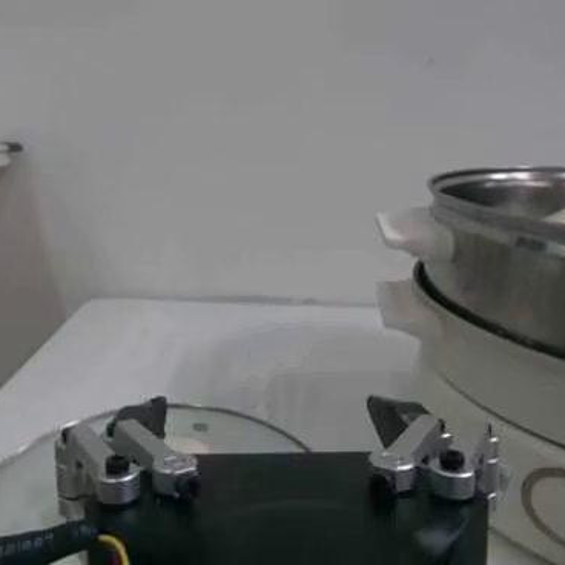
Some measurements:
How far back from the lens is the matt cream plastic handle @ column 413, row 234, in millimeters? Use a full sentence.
In this image, the depth of the matt cream plastic handle @ column 413, row 234 is roughly 342 mm.
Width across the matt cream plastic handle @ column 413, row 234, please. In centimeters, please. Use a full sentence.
The estimated width of the matt cream plastic handle @ column 413, row 234 is 4.6 cm.
